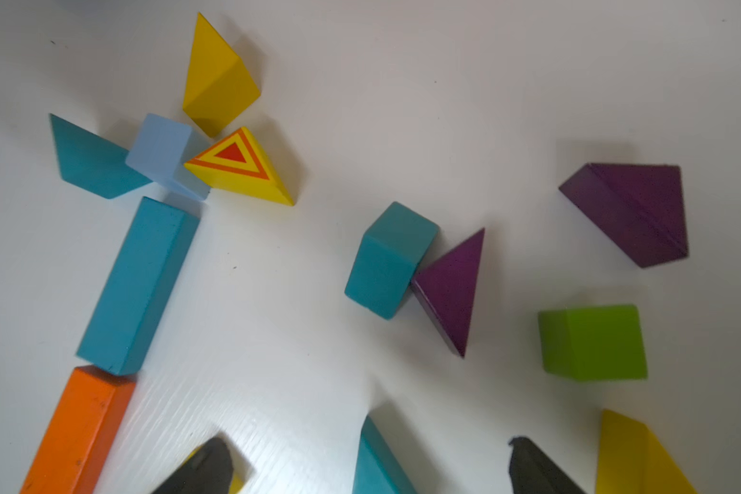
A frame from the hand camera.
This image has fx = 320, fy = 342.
Q1. Is the gripper more to the left than the purple triangular wedge @ (445, 282) is?
A1. yes

Q2. Estimate how much forward motion is left before the fingertips come level with the purple triangular wedge @ (445, 282).
A2. 0.071 m

Q3. What side-to-side motion aligns the claw with the green block?
A3. right: 0.099 m

Q4. Looking at this wrist-camera photo, should the end effector go up or down to be pointed right at the purple triangular wedge @ (445, 282)?
A4. up

Q5. How much farther forward along the tool axis is the green block than the fingertips?
A5. 0.053 m

